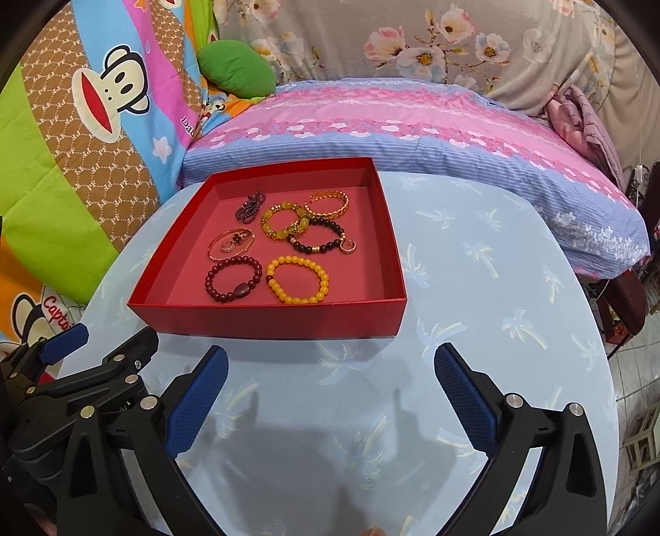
3D dist the red tray at pixel (x=268, y=320) to the round table at pixel (x=495, y=289) = 215 mm
3D dist pixel (x=281, y=194) to pixel (x=167, y=301) = 216 mm
3D dist pixel (x=428, y=274) to pixel (x=301, y=409) = 168 mm
3D dist pixel (x=408, y=203) to pixel (x=145, y=134) = 486 mm
the red tray at pixel (x=268, y=320) depth value = 180 mm
measured depth of pixel (x=128, y=364) = 89 mm
nearer to lens (pixel (x=408, y=203) / pixel (x=428, y=274)) = pixel (x=428, y=274)
proximity winner pixel (x=145, y=134) vs the round table at pixel (x=495, y=289) = the round table at pixel (x=495, y=289)
